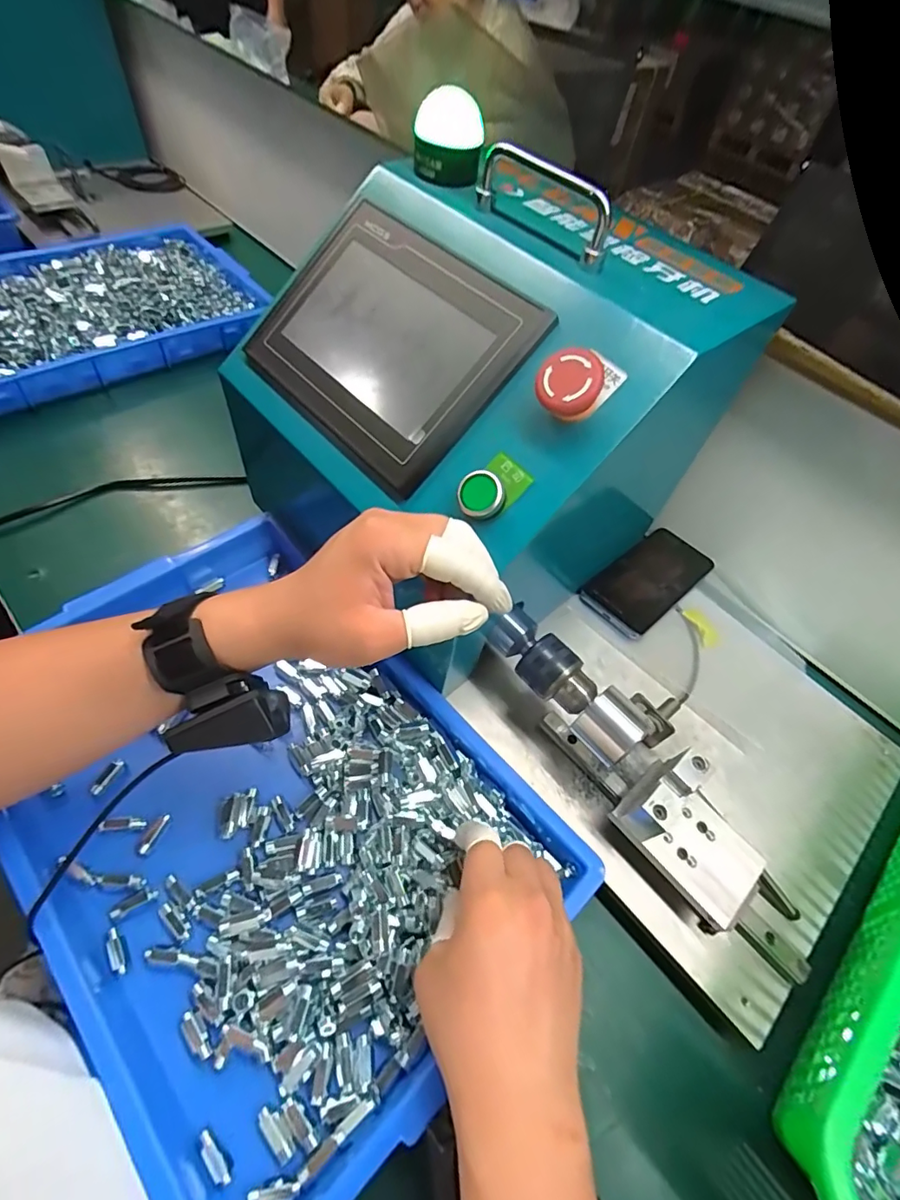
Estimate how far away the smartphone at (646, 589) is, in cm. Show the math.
Opposite edges: (604, 617), (687, 543)
Real size across the view ≈ 11.3 cm
Apparent size = √((687 - 604)² + (617 - 543)²) = 111 px
Focal length ≈ 520 px
Depth = focal length · real size / apparent size = 520 · 11.3 / 111 = 52.9 cm
